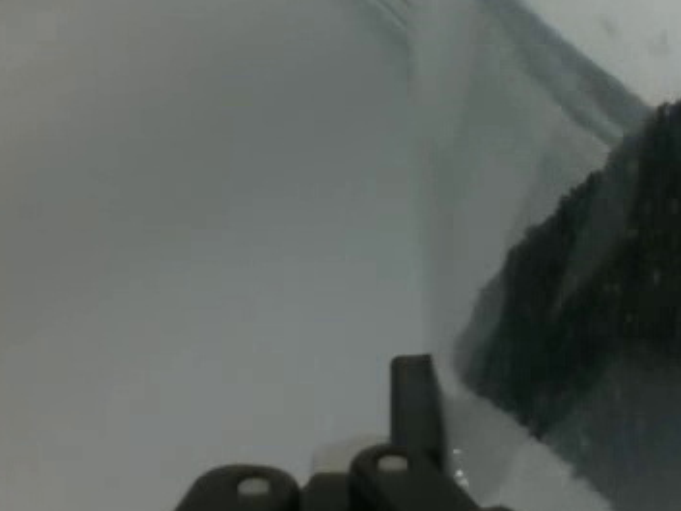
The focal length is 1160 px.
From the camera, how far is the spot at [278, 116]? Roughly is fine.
about 80 cm
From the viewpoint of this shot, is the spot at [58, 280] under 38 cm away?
no
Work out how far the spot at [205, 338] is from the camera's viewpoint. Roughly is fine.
about 72 cm
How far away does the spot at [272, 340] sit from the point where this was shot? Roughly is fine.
about 71 cm
